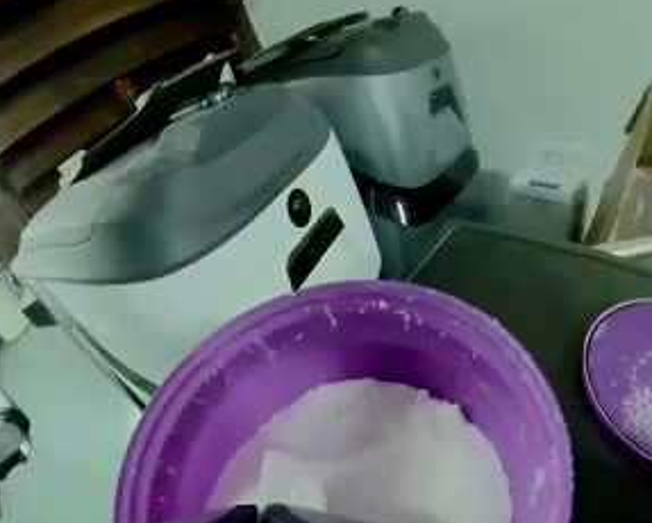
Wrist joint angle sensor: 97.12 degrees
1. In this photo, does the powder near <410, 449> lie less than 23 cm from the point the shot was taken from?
yes
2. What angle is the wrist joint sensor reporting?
97.12 degrees
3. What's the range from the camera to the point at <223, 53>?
42.4 cm
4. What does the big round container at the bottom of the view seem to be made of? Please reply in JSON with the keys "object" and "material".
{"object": "large round container", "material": "plastic, by the look of it"}
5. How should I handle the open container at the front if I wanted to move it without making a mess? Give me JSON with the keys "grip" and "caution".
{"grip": "hold the rim or sides firmly and keep it upright", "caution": "move it slowly, since it is open and the loose contents could spill"}
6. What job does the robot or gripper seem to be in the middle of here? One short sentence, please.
It seems to be scooping or handling the white powdery stuff in a purple container.
